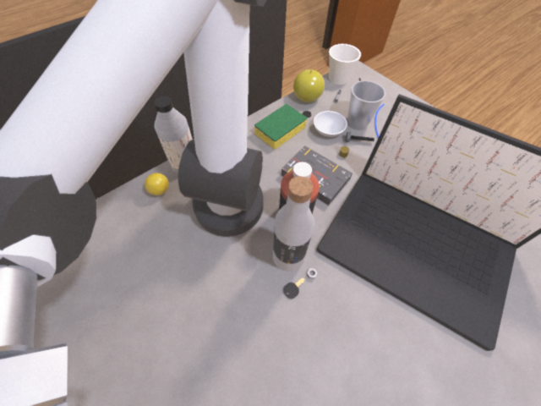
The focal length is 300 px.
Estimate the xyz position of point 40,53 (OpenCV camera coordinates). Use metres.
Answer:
(-0.521, -0.337, 0.668)

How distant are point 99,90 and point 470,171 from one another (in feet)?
1.843

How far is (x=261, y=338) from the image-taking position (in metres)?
0.485

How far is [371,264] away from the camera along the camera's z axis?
543mm

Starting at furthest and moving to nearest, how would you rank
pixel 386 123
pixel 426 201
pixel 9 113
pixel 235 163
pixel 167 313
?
pixel 9 113
pixel 426 201
pixel 386 123
pixel 167 313
pixel 235 163

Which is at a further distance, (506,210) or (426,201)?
(426,201)

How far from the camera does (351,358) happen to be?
472 mm

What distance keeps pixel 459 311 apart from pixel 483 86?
6.403ft

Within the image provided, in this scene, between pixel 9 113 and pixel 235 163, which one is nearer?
pixel 235 163

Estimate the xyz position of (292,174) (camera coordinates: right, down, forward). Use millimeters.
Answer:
(38, -48, 506)

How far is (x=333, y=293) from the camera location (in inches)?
20.71

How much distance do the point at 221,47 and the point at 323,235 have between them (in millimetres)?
381

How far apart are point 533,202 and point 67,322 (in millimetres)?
802

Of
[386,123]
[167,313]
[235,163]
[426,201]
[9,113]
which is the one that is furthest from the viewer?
[9,113]

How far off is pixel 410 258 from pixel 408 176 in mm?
162

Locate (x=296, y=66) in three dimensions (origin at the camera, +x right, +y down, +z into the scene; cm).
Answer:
(17.1, -90.6, 196.1)

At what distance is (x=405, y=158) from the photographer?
0.567m

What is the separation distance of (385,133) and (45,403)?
22.94 inches

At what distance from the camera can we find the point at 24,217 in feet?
0.845

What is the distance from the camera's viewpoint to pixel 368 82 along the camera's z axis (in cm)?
69.8

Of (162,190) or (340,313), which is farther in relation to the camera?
(162,190)

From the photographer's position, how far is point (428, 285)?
52.4 centimetres

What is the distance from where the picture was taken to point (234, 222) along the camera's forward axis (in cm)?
56.0
